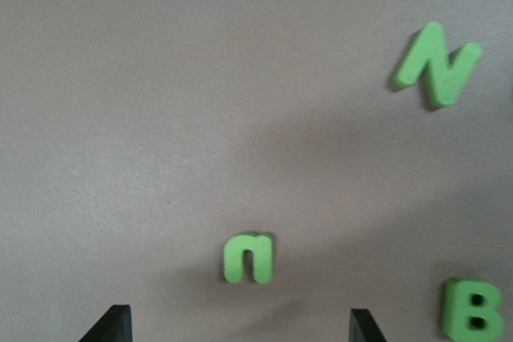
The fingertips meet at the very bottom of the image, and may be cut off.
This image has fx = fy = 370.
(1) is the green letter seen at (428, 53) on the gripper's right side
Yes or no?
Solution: yes
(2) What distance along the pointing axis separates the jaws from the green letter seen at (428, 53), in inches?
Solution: 1
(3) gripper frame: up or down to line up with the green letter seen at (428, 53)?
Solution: up
